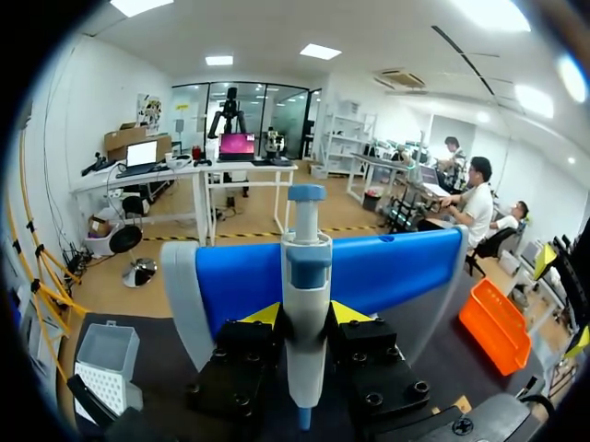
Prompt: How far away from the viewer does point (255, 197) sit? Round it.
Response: Approximately 281 cm.

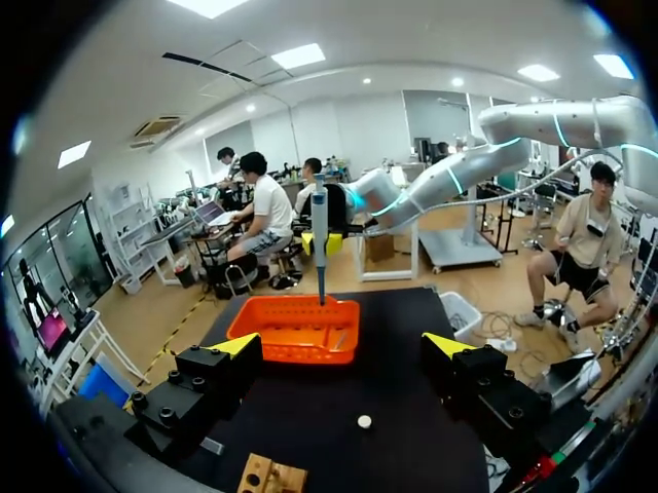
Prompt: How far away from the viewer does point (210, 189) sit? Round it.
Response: Approximately 273 cm.

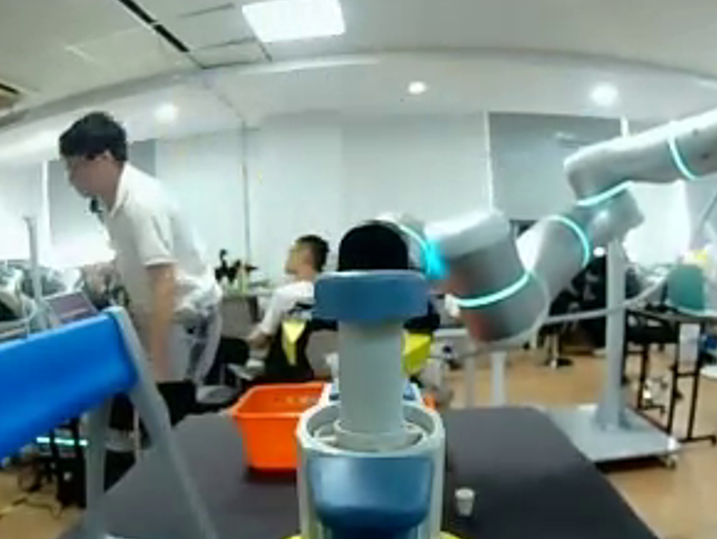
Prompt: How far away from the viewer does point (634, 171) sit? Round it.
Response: Approximately 80 cm.

